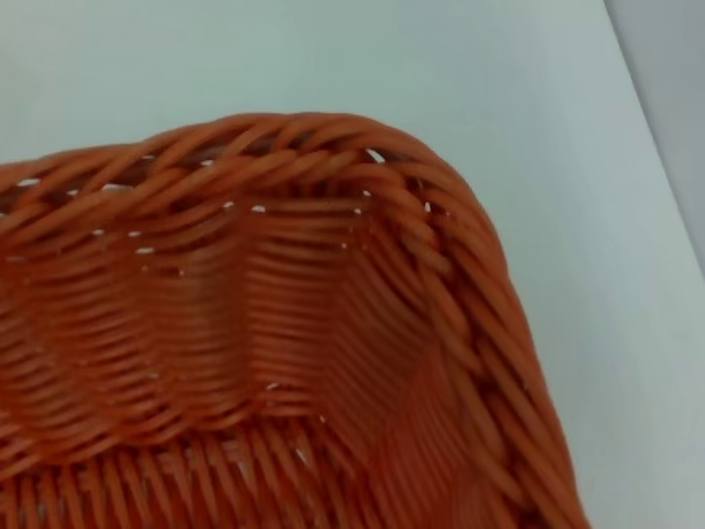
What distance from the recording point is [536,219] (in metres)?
0.347

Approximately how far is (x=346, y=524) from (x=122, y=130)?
0.147 meters

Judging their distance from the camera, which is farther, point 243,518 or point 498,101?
point 498,101

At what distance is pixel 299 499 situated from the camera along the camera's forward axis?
274mm

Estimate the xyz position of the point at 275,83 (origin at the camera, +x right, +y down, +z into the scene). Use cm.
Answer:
(-2.7, -6.5, 34.8)

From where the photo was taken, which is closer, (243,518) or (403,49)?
(243,518)

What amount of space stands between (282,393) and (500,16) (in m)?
0.195

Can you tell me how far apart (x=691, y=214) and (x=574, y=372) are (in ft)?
0.268

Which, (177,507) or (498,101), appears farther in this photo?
(498,101)

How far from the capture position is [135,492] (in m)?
0.265

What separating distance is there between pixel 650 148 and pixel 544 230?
64mm

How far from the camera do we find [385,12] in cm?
37.8

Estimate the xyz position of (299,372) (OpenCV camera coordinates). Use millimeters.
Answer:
(-15, 30, 272)

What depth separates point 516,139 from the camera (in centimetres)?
36.3

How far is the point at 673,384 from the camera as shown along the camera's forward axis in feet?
1.075

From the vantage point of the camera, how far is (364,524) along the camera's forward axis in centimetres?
27.0

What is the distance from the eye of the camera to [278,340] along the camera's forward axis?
0.261 metres
